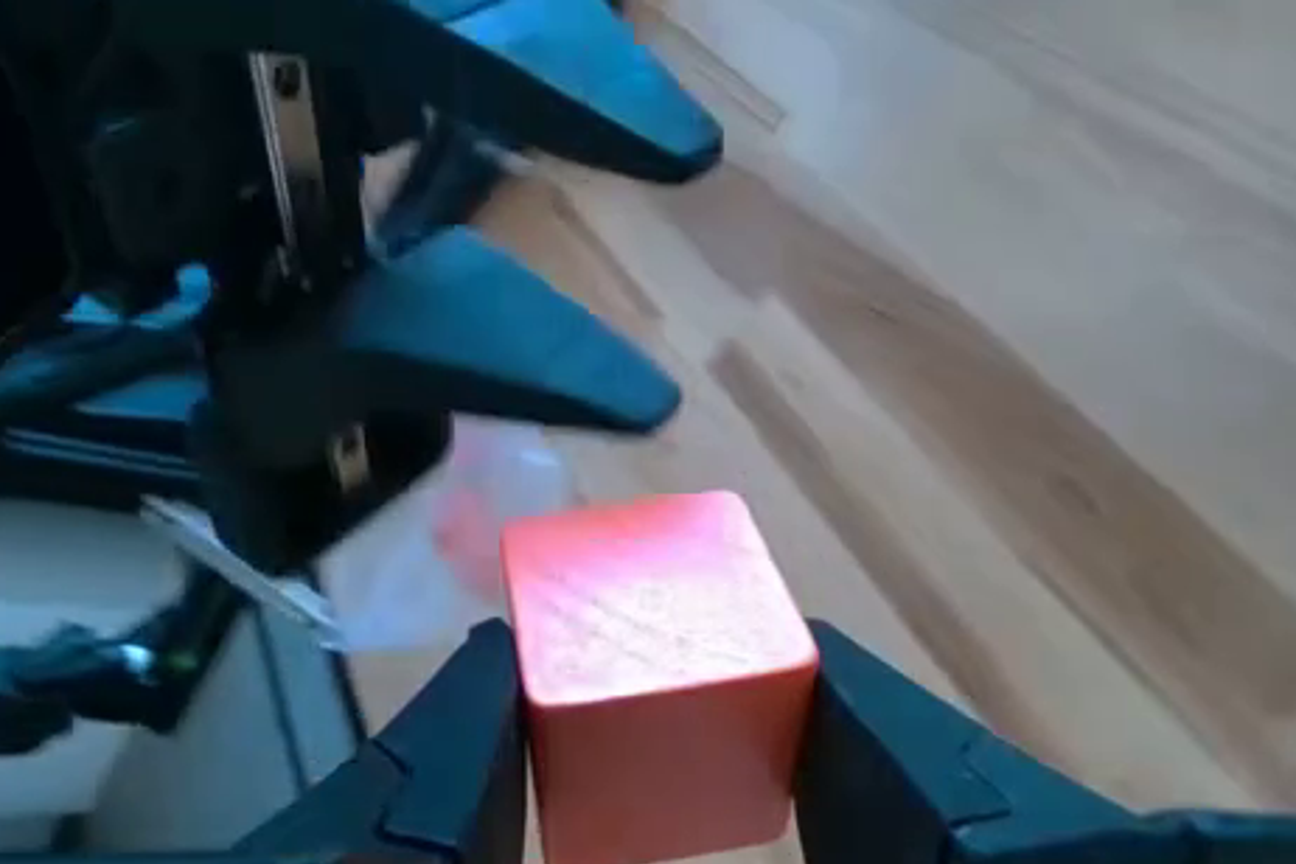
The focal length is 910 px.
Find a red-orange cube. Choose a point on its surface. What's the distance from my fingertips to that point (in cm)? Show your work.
Where the fingertips would meet: at (650, 660), depth ≈ 10.9 cm
Red-orange cube: at (652, 660), depth ≈ 9.0 cm
Forward = object depth − fingertip depth = 9.0 − 10.9 = -1.9 cm
Right of the fingertips ≈ -0.2 cm
Down from the fingertips ≈ -0.3 cm
Straight-line distance = √(forward² + right² + down²) = √((-1.9)² + (-0.2)² + (-0.3)²) = 1.9 cm
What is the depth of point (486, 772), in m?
0.071
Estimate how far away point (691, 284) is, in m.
0.416
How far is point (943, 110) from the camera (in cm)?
33.2
